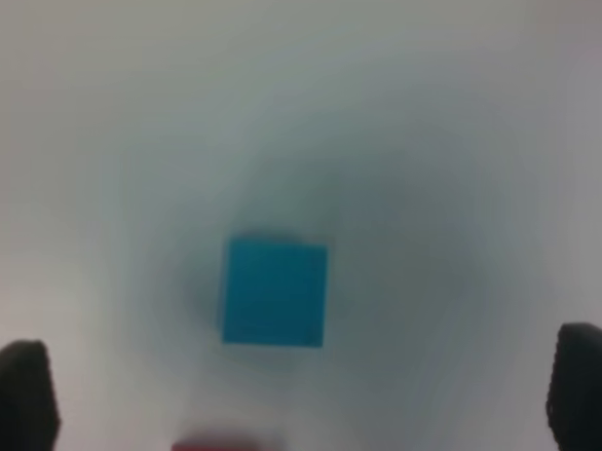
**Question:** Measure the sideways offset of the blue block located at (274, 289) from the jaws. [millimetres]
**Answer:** left by 3mm

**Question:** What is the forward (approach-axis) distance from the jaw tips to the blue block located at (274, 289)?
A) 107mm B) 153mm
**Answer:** A) 107mm

